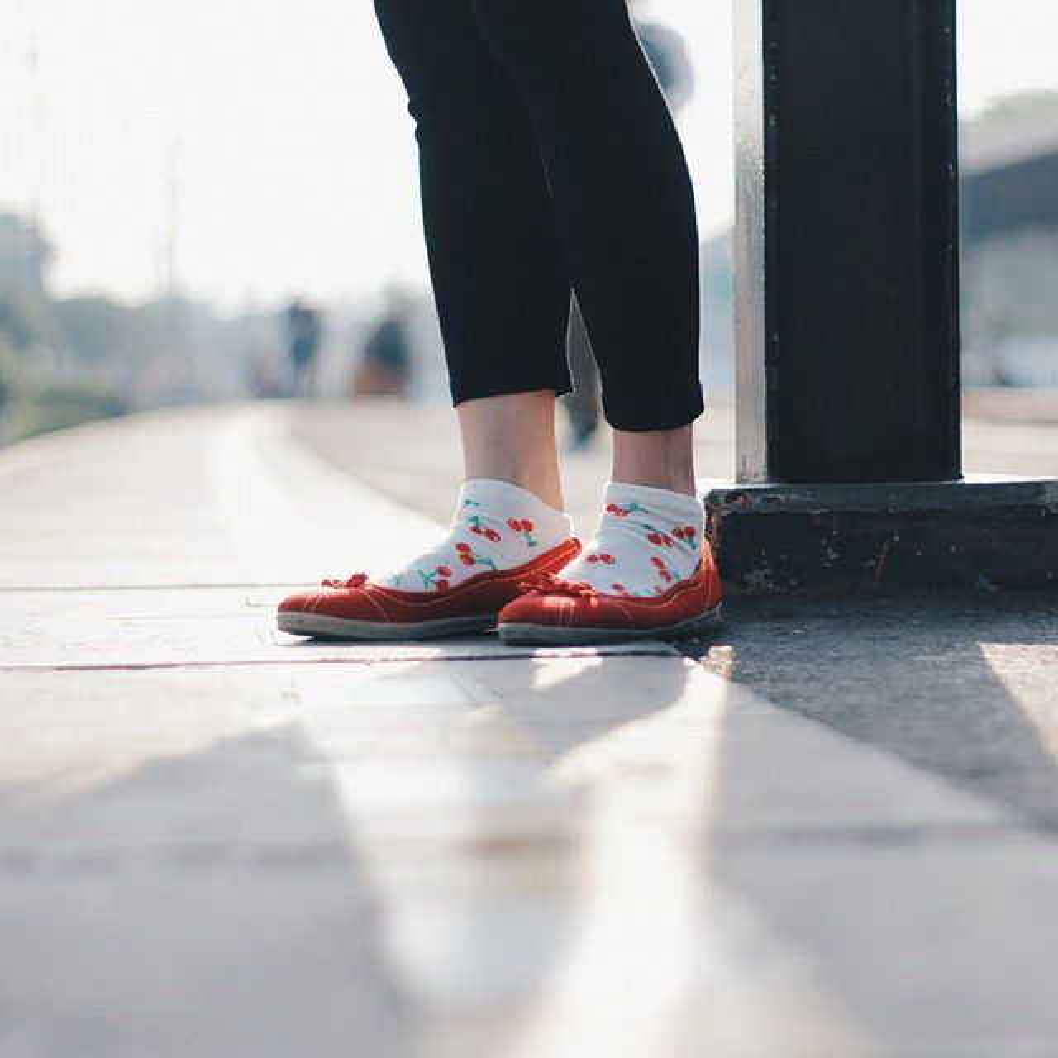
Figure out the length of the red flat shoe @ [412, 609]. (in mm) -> 234
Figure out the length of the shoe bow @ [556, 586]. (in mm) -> 57
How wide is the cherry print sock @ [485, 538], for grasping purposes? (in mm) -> 69
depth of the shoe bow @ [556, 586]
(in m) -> 2.172
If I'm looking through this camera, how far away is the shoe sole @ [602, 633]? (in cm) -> 214.3
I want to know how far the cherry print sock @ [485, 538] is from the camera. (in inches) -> 89.6
